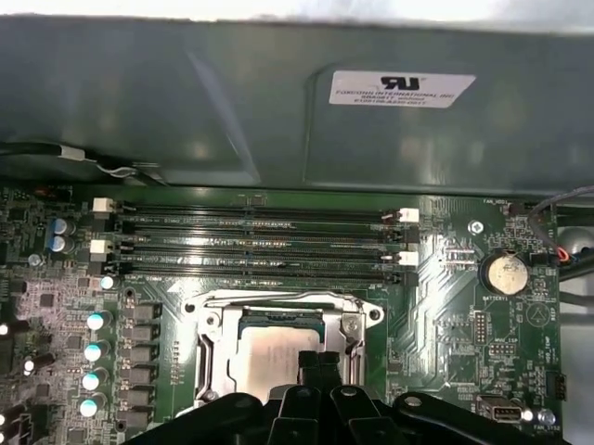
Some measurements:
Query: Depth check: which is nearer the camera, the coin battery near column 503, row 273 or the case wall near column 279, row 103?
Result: case wall
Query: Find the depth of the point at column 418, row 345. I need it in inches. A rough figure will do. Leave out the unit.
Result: 7
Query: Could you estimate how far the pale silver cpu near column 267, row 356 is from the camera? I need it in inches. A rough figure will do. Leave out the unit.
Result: 7
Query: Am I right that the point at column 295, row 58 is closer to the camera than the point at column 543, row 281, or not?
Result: Yes.
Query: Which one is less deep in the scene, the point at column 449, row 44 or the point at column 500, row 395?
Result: point at column 449, row 44
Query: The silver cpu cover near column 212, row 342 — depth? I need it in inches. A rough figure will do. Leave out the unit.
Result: 7
